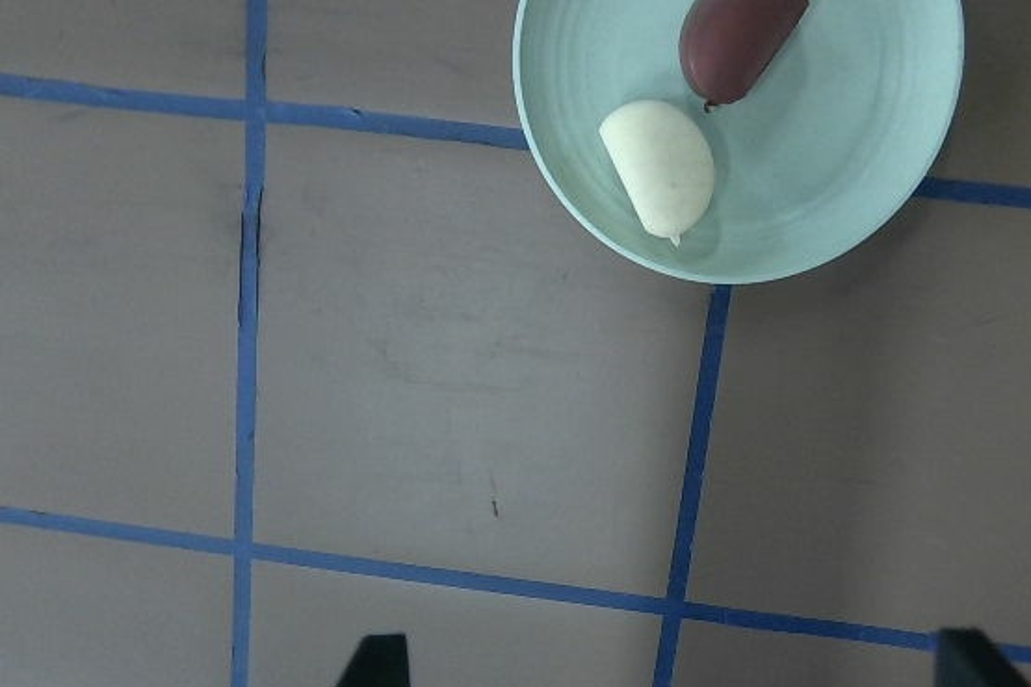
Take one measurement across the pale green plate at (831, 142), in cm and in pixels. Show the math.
True size ≈ 19.6 cm
Edge pixels: (515, 90), (957, 90)
Size in pixels = 957 - 515 = 442 px
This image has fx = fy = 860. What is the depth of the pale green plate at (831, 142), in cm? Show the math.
Distance from the camera = focal length · true size / size in pixels = 860 · 19.6 / 442 = 38.1 cm
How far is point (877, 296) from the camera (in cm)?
42.4
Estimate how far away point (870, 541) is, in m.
0.452
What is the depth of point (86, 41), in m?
0.423
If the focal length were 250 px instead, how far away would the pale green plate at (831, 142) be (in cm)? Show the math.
Distance from the camera = focal length · true size / size in pixels = 250 · 19.6 / 442 = 11.1 cm
